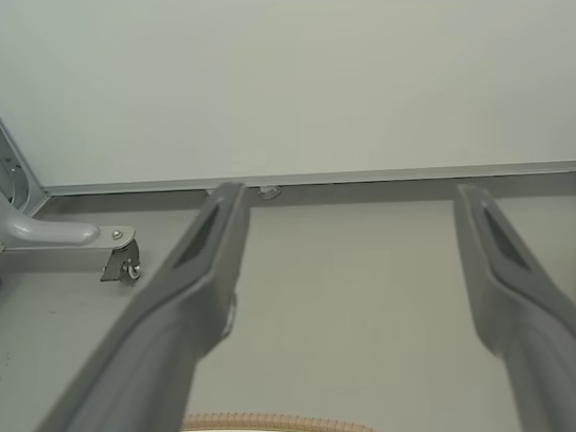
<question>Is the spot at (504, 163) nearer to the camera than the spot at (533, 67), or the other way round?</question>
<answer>spot at (533, 67)</answer>
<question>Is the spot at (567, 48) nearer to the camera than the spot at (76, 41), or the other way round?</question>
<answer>spot at (567, 48)</answer>
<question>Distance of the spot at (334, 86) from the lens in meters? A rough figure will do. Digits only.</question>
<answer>0.64</answer>
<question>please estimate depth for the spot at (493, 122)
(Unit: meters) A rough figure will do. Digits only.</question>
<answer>0.63</answer>
